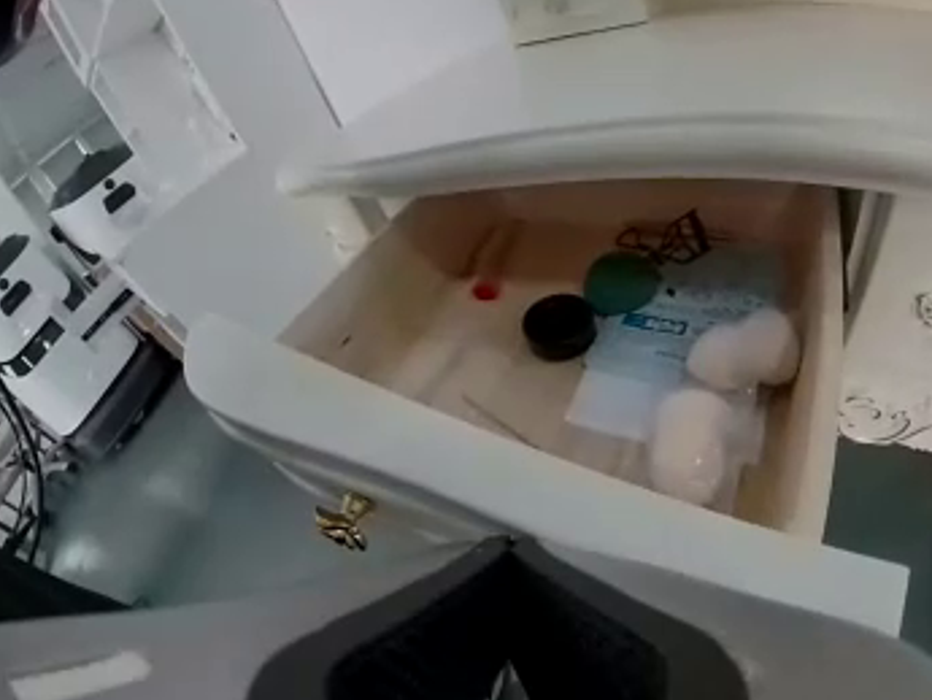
Query: Would the black round lid go between two walls 2 centimetres apart? Return a boolean.
Result: false
Query: Which is the more faraway one, the black round lid or the white dressing table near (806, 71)?
Result: the black round lid
Query: Can you tell how far the white packet is from the camera, in centimetres?
Result: 24.7 centimetres
